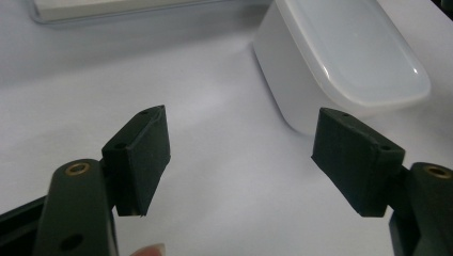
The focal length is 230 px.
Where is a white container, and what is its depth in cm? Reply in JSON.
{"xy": [340, 64], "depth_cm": 15.3}
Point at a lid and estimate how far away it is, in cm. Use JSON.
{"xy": [369, 72], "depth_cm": 16.0}
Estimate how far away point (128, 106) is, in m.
0.160
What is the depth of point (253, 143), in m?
0.180
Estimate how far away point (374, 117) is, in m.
0.239
